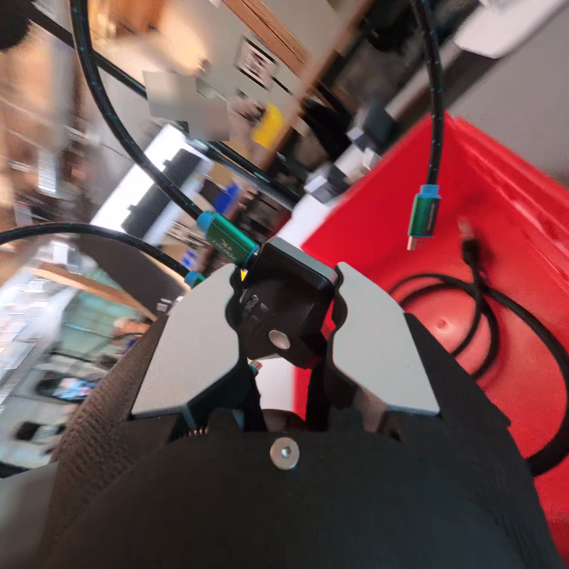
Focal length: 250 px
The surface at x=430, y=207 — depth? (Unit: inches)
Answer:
Close to 5.3 inches.
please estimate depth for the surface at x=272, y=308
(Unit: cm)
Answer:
Around 12.5 centimeters.
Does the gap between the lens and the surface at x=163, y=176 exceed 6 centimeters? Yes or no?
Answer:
yes
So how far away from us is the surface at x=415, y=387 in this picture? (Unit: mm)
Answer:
65 millimeters.
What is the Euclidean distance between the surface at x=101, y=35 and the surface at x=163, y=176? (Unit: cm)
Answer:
approx 531.1 centimeters
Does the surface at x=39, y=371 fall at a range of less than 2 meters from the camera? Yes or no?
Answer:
no
